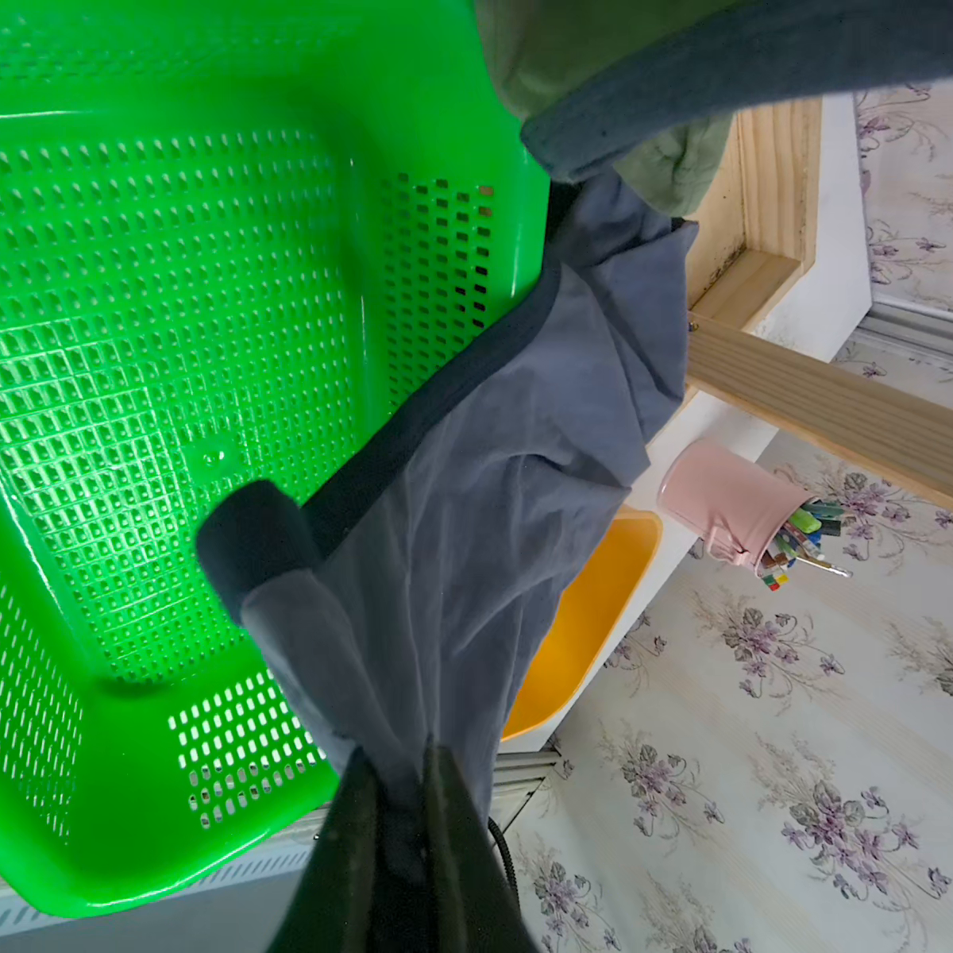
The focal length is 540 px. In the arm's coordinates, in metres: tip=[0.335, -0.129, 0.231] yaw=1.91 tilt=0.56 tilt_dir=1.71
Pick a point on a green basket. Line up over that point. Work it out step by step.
Green basket: at (72, 263)
Going straight down, the gripper lands at: (162, 359)
Offset right in the picture ≈ -0.025 m
Offset up in the picture ≈ 0.045 m
Picture right, in the arm's axes = (cos(yaw), sin(yaw)) = (cos(1.91), sin(1.91)) = (-0.333, 0.943)
Picture up, in the arm's axes = (-sin(yaw), cos(yaw)) = (-0.943, -0.333)
Move = offset right × picture right + offset up × picture up = -0.025 × (-0.333, 0.943) + 0.045 × (-0.943, -0.333) = (-0.034, -0.039) m
Goal = tip + move = (0.335, -0.129) + (-0.034, -0.039) = (0.301, -0.168) m
Length of the move = √((-0.034)² + (-0.039)²) = 0.052 m
Lined up to begin with (within 0.02 m)? 0.052 ≥ 0.02, so no
